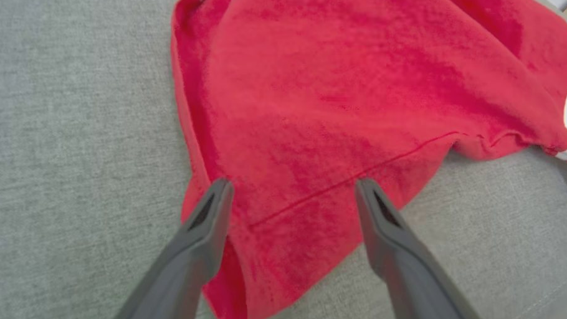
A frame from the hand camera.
Q: What's the depth of the point at (13,217) in this frame?
A: 10.3 cm
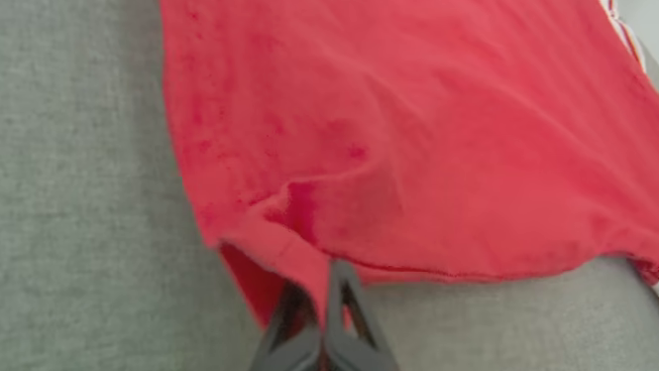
Q: What's the depth of the point at (358,29) in this frame?
A: 18.8 cm
